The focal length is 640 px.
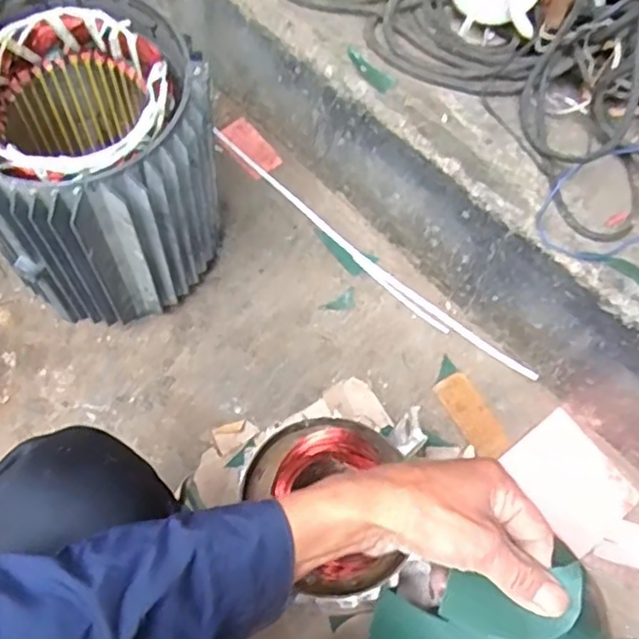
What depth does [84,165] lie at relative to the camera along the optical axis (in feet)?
1.777

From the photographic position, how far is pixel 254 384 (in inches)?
29.18

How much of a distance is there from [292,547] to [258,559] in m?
0.021

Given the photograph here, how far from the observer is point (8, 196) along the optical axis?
52.1cm

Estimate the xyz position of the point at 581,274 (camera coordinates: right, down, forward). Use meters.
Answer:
(0.252, -0.042, 0.649)

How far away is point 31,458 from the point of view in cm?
38.0

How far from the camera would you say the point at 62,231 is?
0.544 meters

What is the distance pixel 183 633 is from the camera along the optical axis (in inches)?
12.28

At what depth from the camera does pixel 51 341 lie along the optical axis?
749mm

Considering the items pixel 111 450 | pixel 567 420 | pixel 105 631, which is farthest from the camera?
pixel 567 420

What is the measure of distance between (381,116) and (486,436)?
0.373m

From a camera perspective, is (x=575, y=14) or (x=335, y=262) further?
(x=335, y=262)

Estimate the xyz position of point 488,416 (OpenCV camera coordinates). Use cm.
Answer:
(19.5, 11.4, 75.3)

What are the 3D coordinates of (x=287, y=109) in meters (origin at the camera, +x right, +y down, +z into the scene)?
(-0.043, -0.262, 0.824)

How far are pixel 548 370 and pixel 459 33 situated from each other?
38.6 cm

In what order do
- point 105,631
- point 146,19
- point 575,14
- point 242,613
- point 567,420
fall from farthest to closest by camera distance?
point 567,420 > point 575,14 > point 146,19 > point 242,613 > point 105,631

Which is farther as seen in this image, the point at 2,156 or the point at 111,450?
the point at 2,156

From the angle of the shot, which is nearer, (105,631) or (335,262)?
(105,631)

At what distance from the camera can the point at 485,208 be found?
26.78 inches

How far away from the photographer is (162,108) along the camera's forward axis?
0.568 meters

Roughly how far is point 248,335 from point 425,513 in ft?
1.488

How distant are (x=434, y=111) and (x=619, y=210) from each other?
0.213 m

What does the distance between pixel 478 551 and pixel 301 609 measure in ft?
1.149
